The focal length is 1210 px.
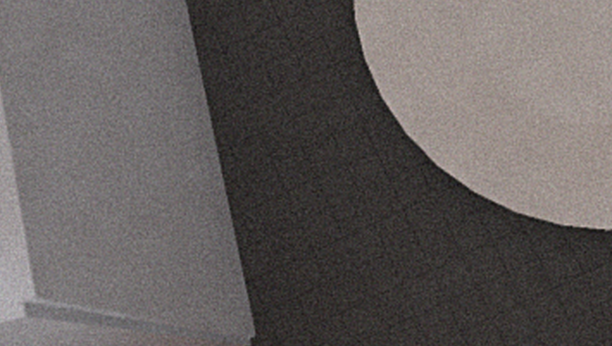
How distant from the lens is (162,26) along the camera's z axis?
53.1 cm

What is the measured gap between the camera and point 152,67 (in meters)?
0.486

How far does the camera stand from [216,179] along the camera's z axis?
1.885ft

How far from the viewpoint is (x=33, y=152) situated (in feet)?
1.010

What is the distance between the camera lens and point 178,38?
0.564m

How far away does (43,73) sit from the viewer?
333 millimetres

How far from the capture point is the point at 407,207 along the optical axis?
58.1 cm
